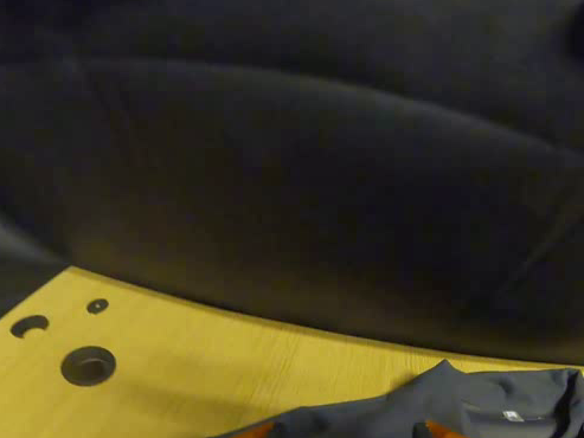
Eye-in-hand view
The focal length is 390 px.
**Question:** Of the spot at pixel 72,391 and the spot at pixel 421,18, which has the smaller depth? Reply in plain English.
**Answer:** Comparing the spot at pixel 72,391 and the spot at pixel 421,18, the smaller distance from the camera belongs to the spot at pixel 421,18.

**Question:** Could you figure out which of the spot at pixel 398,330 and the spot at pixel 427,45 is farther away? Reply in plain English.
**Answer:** Of the spot at pixel 398,330 and the spot at pixel 427,45, the more distant from the viewpoint is the spot at pixel 398,330.

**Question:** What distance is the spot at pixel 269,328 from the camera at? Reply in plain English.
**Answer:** In camera coordinates, the spot at pixel 269,328 has a depth of 36.5 cm.

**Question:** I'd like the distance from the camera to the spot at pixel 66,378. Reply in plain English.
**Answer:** From where the picture was taken, the spot at pixel 66,378 is about 27.3 cm away.

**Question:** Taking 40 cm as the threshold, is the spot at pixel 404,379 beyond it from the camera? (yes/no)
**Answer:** no

